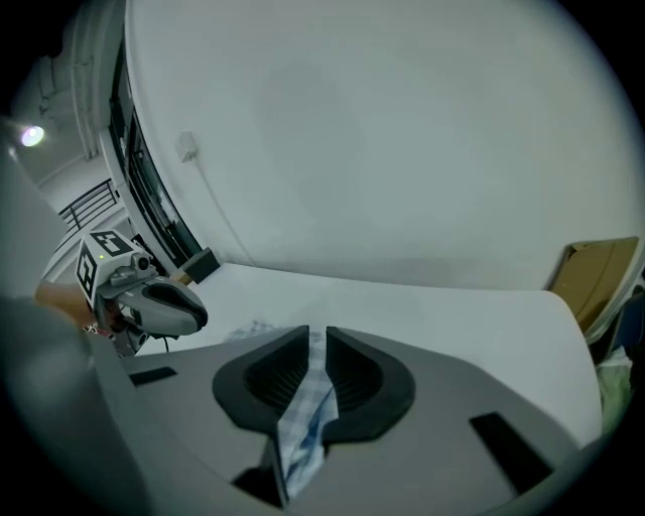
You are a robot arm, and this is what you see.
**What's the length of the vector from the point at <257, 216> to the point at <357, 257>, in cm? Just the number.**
33

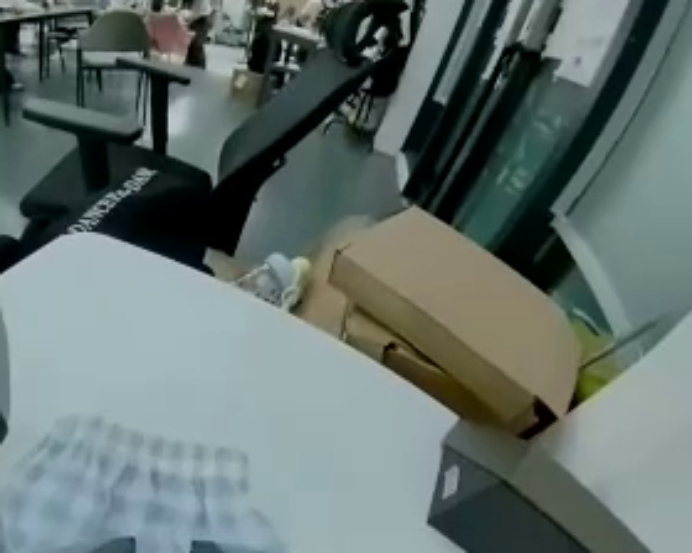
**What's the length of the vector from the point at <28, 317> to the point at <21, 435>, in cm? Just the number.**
11

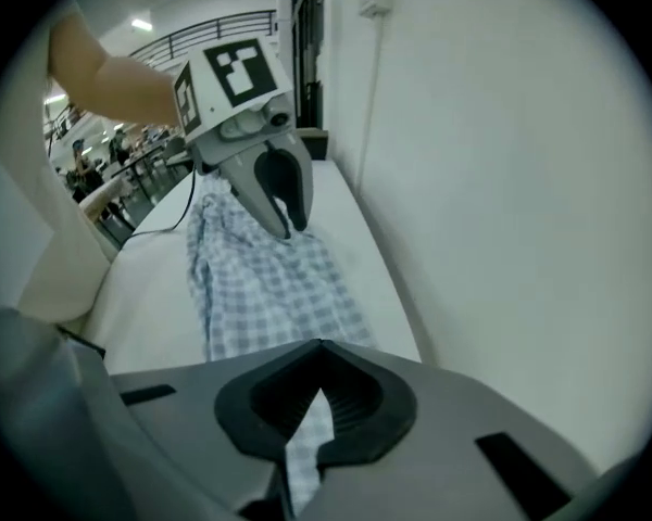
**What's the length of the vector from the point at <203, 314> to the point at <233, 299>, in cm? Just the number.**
4

